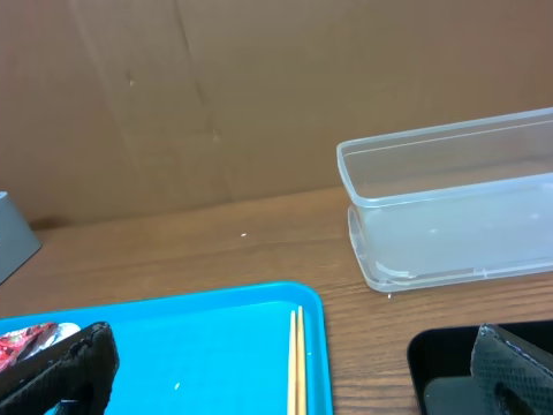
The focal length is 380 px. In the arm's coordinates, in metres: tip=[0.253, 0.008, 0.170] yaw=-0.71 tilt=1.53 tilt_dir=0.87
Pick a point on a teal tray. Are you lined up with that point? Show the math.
Teal tray: pixel (182, 334)
Going straight down, the gripper lands: below the image
Gap right in the image: about -0.144 m
Gap up in the image: about 0.202 m
Image right, in the arm's axes = (cos(yaw), sin(yaw)) = (cos(-0.71), sin(-0.71)) = (0.758, -0.652)
Image up, in the arm's axes = (-sin(yaw), cos(yaw)) = (0.652, 0.758)
Move = gap right * image right + gap up * image up = -0.144 * (0.758, -0.652) + 0.202 * (0.652, 0.758) = (0.023, 0.247) m
Target = tip + move = (0.253, 0.008) + (0.023, 0.247) = (0.276, 0.255) m
Length of the move = sqrt(0.023^2 + 0.247^2) = 0.248 m
Lined up (within 0.02 m)? 0.248 >= 0.02, so no
